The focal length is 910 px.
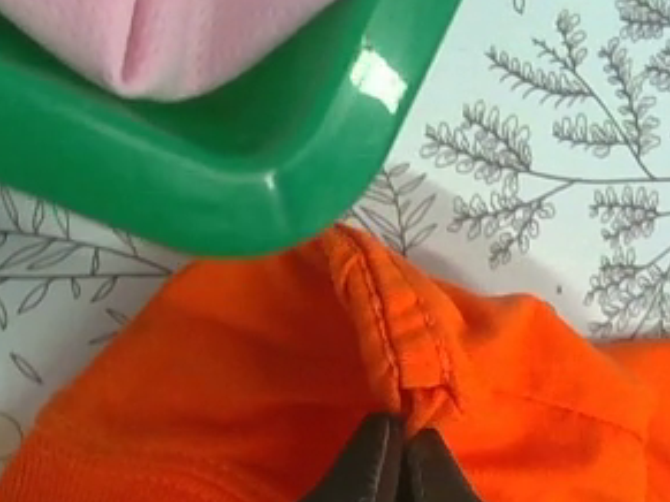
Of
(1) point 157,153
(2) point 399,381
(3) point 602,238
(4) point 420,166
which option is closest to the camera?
(1) point 157,153

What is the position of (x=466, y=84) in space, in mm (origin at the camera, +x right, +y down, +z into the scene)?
(25, -32, 174)

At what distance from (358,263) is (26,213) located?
0.055m

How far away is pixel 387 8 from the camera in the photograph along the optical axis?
0.322 ft

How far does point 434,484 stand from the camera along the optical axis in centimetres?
10.6

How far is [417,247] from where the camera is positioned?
0.590 ft

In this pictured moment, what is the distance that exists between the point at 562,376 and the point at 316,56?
10.5cm

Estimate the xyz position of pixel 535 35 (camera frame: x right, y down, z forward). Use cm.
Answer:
(3.9, -4.1, 17.6)

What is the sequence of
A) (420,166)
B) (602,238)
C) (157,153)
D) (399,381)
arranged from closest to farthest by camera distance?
(157,153)
(399,381)
(420,166)
(602,238)

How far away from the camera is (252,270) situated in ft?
0.530

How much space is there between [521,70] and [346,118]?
8.7 cm

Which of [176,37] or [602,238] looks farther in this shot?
[602,238]

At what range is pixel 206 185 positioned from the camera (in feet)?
0.318

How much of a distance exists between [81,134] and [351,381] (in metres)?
0.083

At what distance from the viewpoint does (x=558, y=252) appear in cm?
19.2

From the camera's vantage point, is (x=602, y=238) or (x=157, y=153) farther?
(x=602, y=238)

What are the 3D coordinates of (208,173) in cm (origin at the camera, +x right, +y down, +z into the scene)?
(-1.3, -0.8, 9.7)

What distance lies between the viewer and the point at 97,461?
0.163m

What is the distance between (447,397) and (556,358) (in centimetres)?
4.3

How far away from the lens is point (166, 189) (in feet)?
0.315

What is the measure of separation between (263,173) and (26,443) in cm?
8.9

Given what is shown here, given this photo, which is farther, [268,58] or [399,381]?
[399,381]

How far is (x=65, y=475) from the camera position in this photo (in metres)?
0.163
